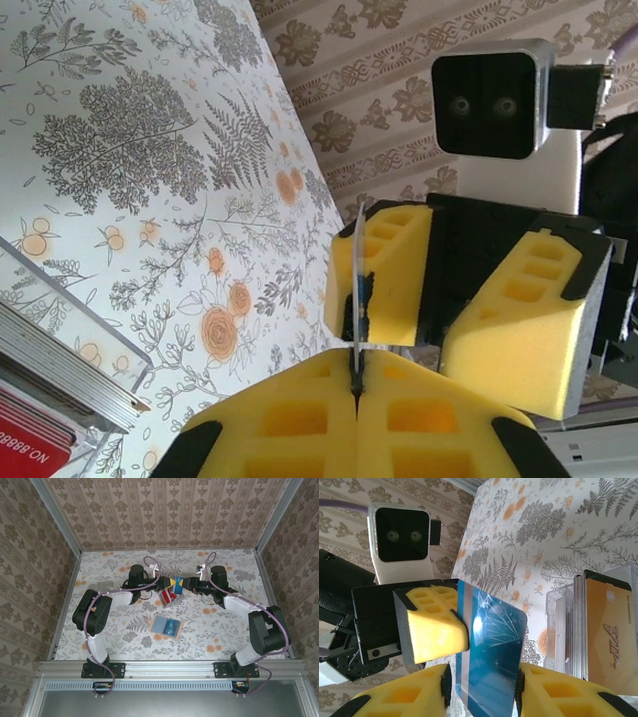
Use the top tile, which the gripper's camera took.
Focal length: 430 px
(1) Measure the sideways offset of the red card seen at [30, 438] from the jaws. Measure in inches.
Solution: Should be 3.9 inches to the left.
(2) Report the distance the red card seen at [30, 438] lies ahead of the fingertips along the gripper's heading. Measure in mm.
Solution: I'd say 18 millimeters.
